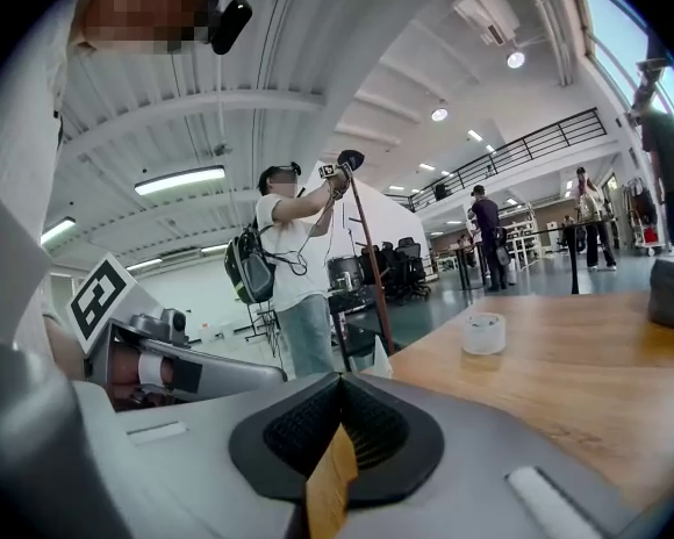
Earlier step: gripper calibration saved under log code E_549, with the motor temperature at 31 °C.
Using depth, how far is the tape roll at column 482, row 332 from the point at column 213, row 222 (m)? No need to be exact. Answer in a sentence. My estimate is 4.7 m.
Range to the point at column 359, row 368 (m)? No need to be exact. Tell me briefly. Maybe 1.4 m.
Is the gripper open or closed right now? The gripper looks closed, with its dark jaws meeting at the tips.
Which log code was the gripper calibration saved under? E_549
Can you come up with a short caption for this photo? Gripper's view of a busy workshop
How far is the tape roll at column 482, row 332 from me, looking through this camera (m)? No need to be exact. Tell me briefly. About 0.3 m from the camera.
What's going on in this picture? A fisheye view past a grey gripper shows a wooden table with a roll of tape, a person in a white T-shirt with a backpack, and other people farther back in a large bright hall.
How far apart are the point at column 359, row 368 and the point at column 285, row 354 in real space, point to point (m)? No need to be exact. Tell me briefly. Around 1.7 m.
